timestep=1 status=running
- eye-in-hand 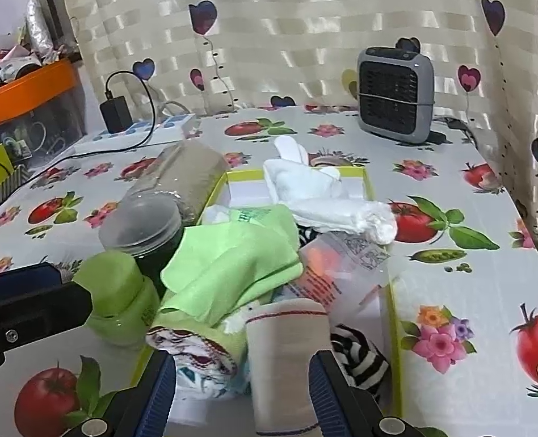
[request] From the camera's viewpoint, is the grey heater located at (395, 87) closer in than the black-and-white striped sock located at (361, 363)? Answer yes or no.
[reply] no
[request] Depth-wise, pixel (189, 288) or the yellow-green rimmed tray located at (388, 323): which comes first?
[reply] pixel (189, 288)
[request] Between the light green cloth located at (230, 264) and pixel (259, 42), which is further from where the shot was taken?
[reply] pixel (259, 42)
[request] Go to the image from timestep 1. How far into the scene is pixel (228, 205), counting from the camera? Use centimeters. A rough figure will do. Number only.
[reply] 37
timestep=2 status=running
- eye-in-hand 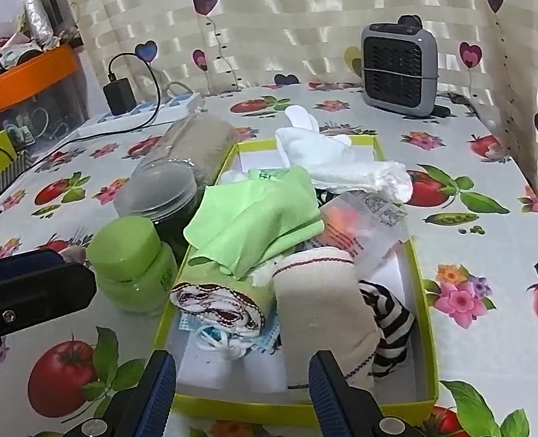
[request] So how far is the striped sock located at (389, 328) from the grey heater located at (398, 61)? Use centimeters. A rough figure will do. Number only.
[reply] 40
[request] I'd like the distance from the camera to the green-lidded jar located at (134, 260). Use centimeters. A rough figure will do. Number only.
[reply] 21
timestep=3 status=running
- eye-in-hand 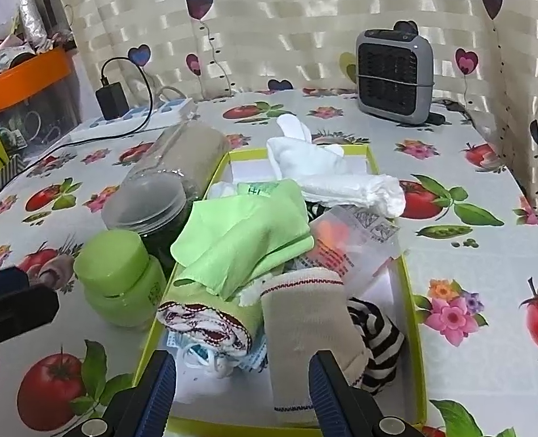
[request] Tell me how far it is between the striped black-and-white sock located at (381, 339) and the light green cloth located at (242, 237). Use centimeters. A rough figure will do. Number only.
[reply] 9
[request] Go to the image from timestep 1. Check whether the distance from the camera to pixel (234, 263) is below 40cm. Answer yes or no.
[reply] yes
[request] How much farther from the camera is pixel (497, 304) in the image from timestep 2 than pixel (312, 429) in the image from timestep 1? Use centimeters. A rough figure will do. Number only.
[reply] 7
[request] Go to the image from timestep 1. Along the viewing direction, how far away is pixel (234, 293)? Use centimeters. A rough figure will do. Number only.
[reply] 17
